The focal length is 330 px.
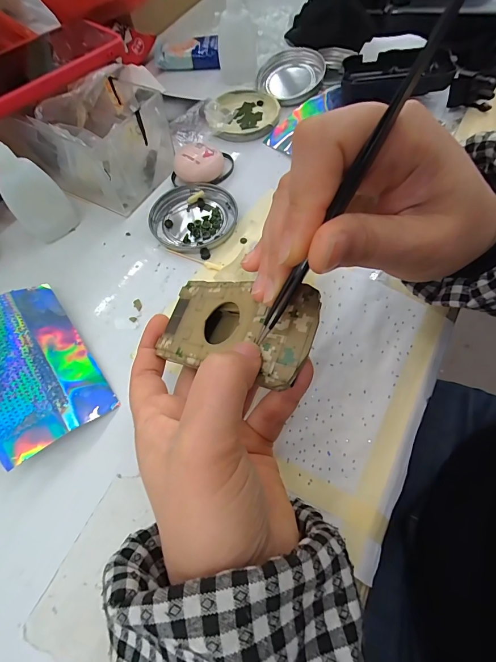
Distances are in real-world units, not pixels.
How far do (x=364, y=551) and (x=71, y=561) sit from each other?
0.559 ft

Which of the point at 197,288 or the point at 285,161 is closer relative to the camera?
the point at 197,288

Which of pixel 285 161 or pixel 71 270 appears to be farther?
pixel 285 161

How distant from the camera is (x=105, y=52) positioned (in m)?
0.306

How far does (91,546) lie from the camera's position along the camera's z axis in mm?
200

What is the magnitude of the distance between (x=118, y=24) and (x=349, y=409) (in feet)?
1.801

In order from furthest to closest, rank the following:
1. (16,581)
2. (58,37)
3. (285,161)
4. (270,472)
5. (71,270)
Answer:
1. (58,37)
2. (285,161)
3. (71,270)
4. (16,581)
5. (270,472)

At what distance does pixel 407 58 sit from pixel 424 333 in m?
0.320

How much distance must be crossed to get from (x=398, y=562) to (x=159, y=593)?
12.93 inches

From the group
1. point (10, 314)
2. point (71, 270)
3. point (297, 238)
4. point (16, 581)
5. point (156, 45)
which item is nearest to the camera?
point (297, 238)

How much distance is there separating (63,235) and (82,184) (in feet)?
0.174

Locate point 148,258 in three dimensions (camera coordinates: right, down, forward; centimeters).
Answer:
(-8.8, -6.4, 29.6)

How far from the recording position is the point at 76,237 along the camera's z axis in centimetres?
31.4

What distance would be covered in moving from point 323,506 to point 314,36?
1.678ft

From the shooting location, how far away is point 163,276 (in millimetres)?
287

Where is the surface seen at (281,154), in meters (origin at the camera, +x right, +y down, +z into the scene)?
(0.035, -0.184, 0.349)

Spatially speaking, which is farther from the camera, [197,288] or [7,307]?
[7,307]

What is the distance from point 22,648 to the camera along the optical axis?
0.180 metres

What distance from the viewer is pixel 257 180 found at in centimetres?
34.2

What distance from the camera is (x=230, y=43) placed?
38.6 cm

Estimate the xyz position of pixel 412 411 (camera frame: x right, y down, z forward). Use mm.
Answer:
(111, 54, 225)

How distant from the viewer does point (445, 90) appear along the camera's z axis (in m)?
0.348

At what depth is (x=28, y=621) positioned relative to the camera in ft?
0.608
